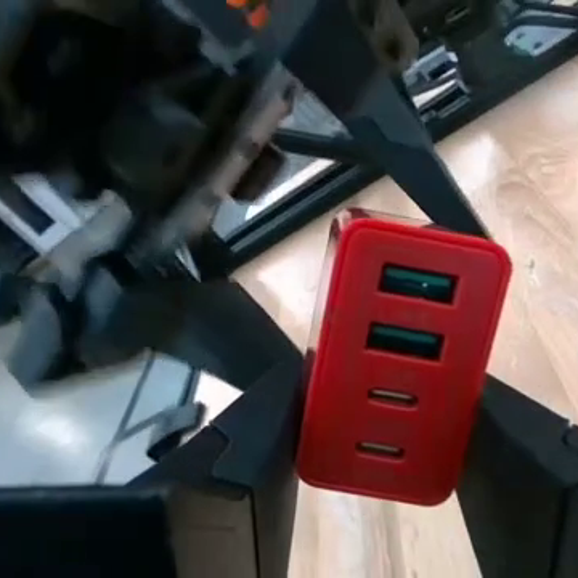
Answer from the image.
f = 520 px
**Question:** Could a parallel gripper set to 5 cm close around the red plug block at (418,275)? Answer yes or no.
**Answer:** yes

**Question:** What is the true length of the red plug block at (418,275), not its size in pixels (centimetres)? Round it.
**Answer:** 5

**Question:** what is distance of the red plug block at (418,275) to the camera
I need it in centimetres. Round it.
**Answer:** 8

